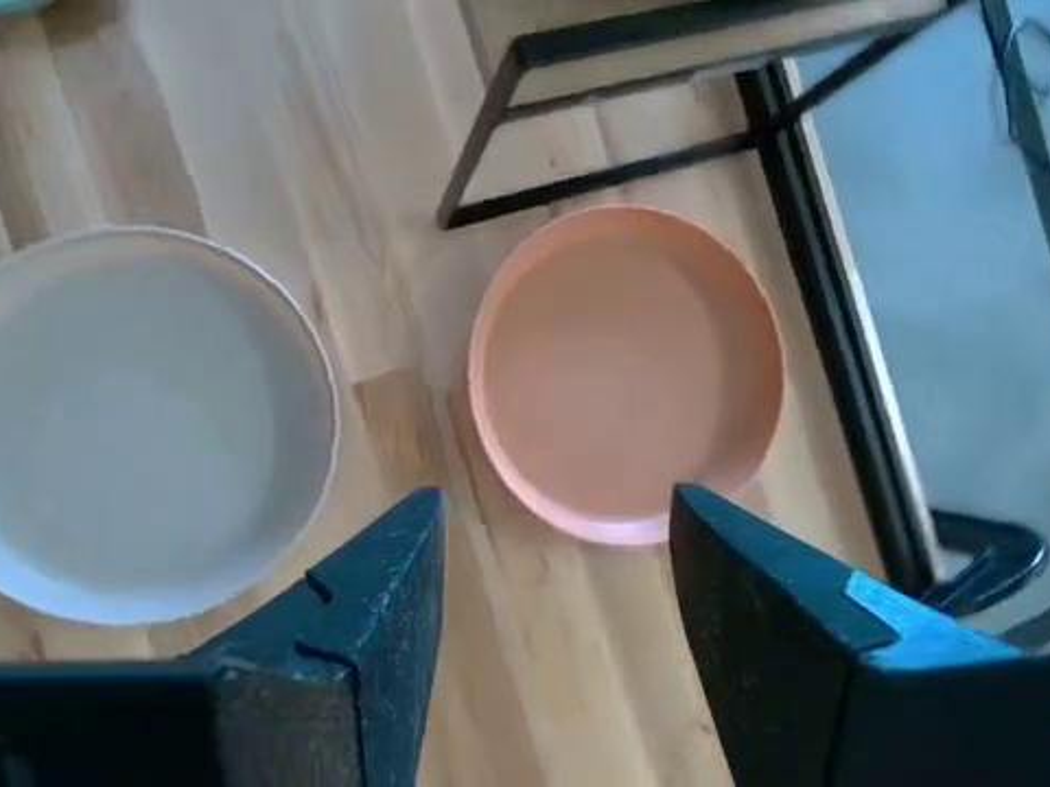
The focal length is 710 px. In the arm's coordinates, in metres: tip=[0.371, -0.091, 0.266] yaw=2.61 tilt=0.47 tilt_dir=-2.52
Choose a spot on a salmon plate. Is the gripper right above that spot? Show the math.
Salmon plate: pixel (626, 398)
Going straight down, the gripper lands at: (412, 463)
Error right in the picture ≈ 0.123 m
Error up in the picture ≈ 0.036 m
Picture right, in the arm's axes = (cos(yaw), sin(yaw)) = (cos(2.61), sin(2.61)) = (-0.862, 0.507)
Picture up, in the arm's axes = (-sin(yaw), cos(yaw)) = (-0.507, -0.862)
Move = error right × picture right + error up × picture up = 0.123 × (-0.862, 0.507) + 0.036 × (-0.507, -0.862) = (-0.124, 0.031) m
New position = tip + move = (0.371, -0.091) + (-0.124, 0.031) = (0.247, -0.060) m
Distance to move = √((-0.124)² + 0.031²) = 0.128 m
Lined up (within 0.02 m)? 0.128 ≥ 0.02, so no
